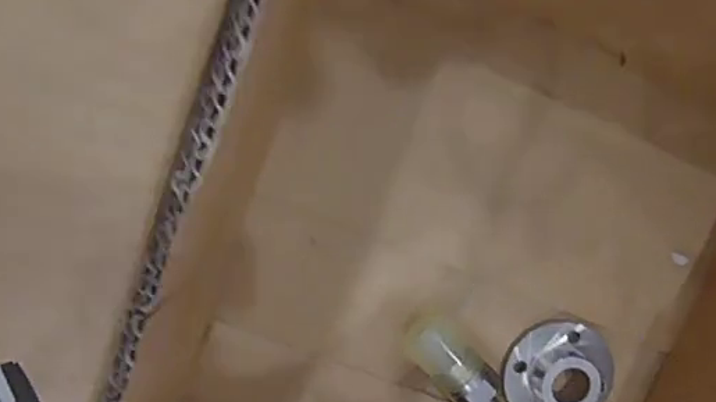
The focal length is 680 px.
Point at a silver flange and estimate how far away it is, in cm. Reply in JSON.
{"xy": [560, 367], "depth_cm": 32.7}
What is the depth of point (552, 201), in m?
0.315
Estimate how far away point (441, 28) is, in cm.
29.6
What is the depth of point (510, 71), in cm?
30.1
